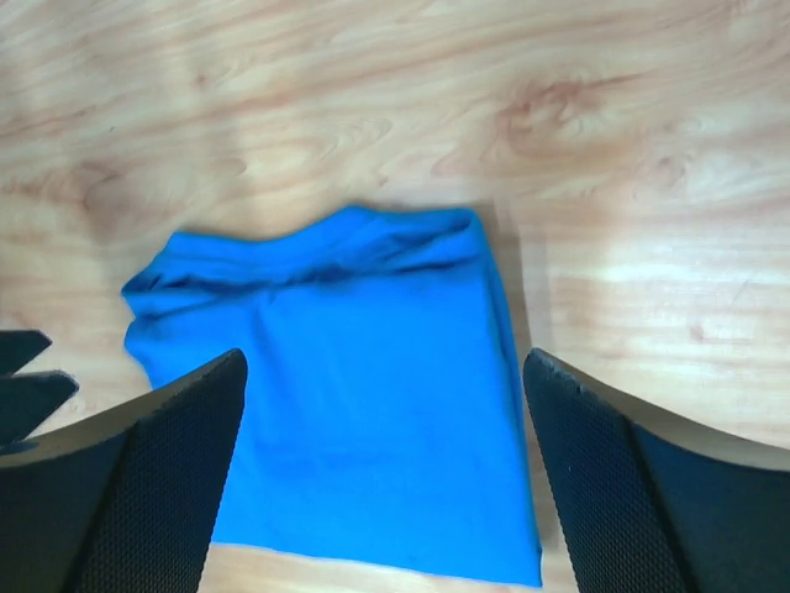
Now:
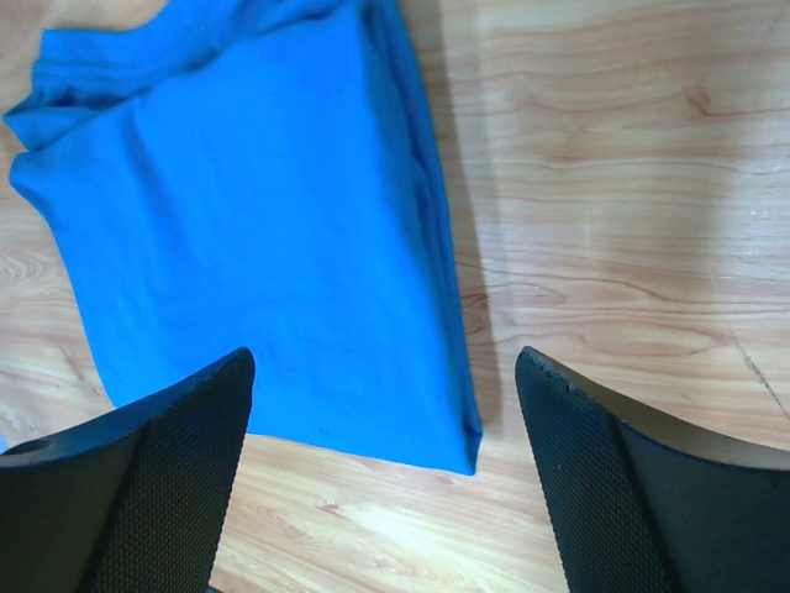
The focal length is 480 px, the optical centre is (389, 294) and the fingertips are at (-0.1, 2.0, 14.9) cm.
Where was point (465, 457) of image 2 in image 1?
[538, 572]
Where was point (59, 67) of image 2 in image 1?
[182, 260]
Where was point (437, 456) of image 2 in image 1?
[513, 573]
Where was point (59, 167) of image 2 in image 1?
[174, 335]
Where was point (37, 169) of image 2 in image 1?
[152, 336]
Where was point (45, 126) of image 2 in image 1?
[162, 303]
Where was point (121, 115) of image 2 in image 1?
[246, 305]
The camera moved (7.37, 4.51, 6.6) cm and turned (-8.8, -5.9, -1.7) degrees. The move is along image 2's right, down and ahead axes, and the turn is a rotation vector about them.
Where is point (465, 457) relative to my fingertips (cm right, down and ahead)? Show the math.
Same point in image 1: (538, 572)
Lens distortion: small
Corrected for the turn = (538, 572) rotated by (8.8, 5.9, 1.7) degrees = (574, 493)
Disparity in x = 574 - 465 = 109 px
Pixels from centre = 574 - 389 = 185 px
Depth = (focal length × move right - pixels from centre × move ahead) / disparity = (480 × 7.37 - 185 × 6.6) / 109 = (3537.6 - 1221) / 109 = 2316.6 / 109 = 21.3 cm
Right of the camera = (x - centre x) × depth / focal length = (465 - 389) × 21.3 / 480 = 3.4 cm
Down from the camera = (y - centre y) × depth / focal length = (457 - 294) × 21.3 / 480 = 7.2 cm
From the fingertips = (right, down, depth) - fingertips = (3.4, 7.2, 21.3) - (-0.1, 2.0, 14.9) = (3.5, 5.2, 6.4) cm
Between the fingers? no
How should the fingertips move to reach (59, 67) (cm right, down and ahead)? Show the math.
Same point in image 1: (182, 260)
Lens distortion: small
Corrected for the turn = (182, 260) rotated by (8.8, 5.9, 1.7) degrees = (236, 182)
Disparity in x = 236 - 59 = 177 px
Pixels from centre = 236 - 389 = -153 px
Depth = (focal length × move right - pixels from centre × move ahead) / disparity = (480 × 7.37 - (-153) × 6.6) / 177 = (3537.6 - (-1009.8)) / 177 = 4547.4 / 177 = 25.7 cm
Right of the camera ≈ -18.0 cm
Down from the camera ≈ -12.4 cm
From the fingertips = (right, down, depth) - fingertips = (-18.0, -12.4, 25.7) - (-0.1, 2.0, 14.9) = (-17.9, -14.4, 10.8) cm
Between the fingers? no
